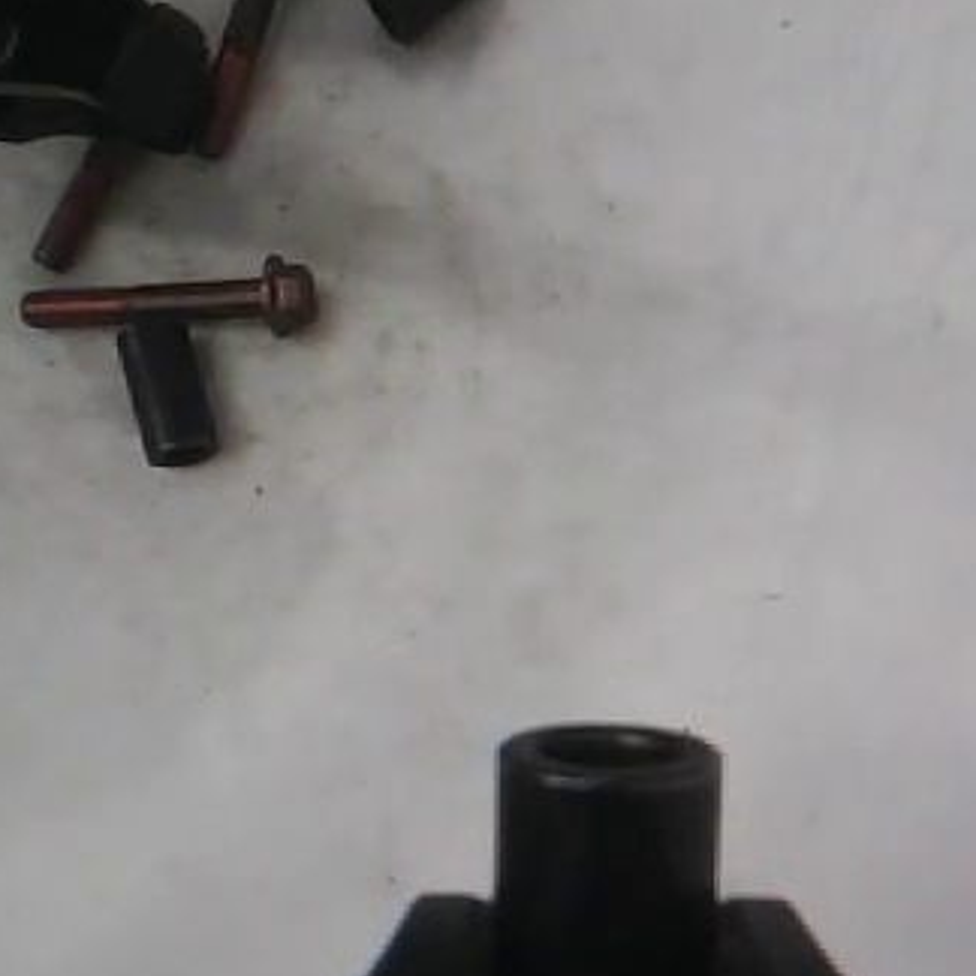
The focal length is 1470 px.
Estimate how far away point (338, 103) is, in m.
0.390
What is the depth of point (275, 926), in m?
0.356
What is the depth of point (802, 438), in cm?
37.4
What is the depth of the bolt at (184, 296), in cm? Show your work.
Actual span ≈ 7.5 cm
Edges: (25, 296), (317, 296)
Apparent span = 317 − 25 = 292 px
Distance = focal length × actual span / apparent span = 1470 × 7.5 / 292 = 37.8 cm
